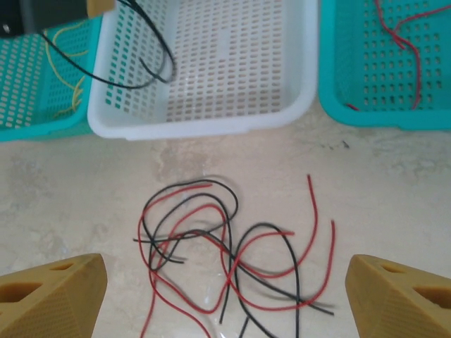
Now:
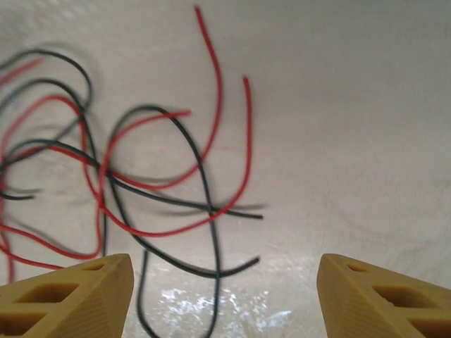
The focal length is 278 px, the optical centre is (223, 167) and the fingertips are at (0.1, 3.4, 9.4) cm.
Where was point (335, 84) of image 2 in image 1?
[391, 238]
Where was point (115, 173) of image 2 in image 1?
[239, 260]
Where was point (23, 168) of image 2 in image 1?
[181, 243]
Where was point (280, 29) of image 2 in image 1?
[357, 198]
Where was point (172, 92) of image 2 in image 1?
[285, 219]
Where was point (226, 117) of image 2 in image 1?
[317, 242]
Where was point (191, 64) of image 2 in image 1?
[299, 206]
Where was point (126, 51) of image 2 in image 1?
[262, 190]
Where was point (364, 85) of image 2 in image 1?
[410, 243]
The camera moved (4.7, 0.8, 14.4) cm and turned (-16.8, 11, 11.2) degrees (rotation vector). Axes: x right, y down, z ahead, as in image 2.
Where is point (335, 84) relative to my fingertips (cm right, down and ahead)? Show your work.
In image 1: (391, 238)
Lens distortion: small
Corrected for the turn = (391, 238) rotated by (16.8, -11, -11.2) degrees = (325, 127)
Shift in y = 127 - 84 = 43 px
Pixels from centre = 127 - 167 = -40 px
Depth = (focal length · move down - pixels from centre · move ahead) / shift = (278 · 0.8 - (-40) · 14.4) / 43 = (222.4 - (-576)) / 43 = 798.4 / 43 = 18.6 cm
Right of the camera = (x - centre x) · depth / focal length = (335 - 223) · 18.6 / 278 = 7.5 cm
Down from the camera = (y - centre y) · depth / focal length = (84 - 167) · 18.6 / 278 = -5.6 cm
Offset = (right, down, depth) - fingertips = (7.5, -5.6, 18.6) - (0.1, 3.4, 9.4) = (7.4, -9.0, 9.2) cm
Is that point where the fingertips would close? no
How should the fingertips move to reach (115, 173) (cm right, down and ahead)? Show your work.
In image 1: (239, 260)
Lens distortion: small
Corrected for the turn = (239, 260) rotated by (16.8, -11, -11.2) degrees = (195, 176)
Shift in x = 195 - 115 = 80 px
Pixels from centre = 195 - 223 = -28 px
Depth = (focal length · move right - pixels from centre · move ahead) / shift = (278 · 4.7 - (-28) · 14.4) / 80 = (1306.6 - (-403.2)) / 80 = 1709.8 / 80 = 21.4 cm
Right of the camera = (x - centre x) · depth / focal length = (115 - 223) · 21.4 / 278 = -8.3 cm
Down from the camera = (y - centre y) · depth / focal length = (173 - 167) · 21.4 / 278 = 0.5 cm
Offset = (right, down, depth) - fingertips = (-8.3, 0.5, 21.4) - (0.1, 3.4, 9.4) = (-8.4, -2.9, 12.0) cm
Is that point where the fingertips would close? no
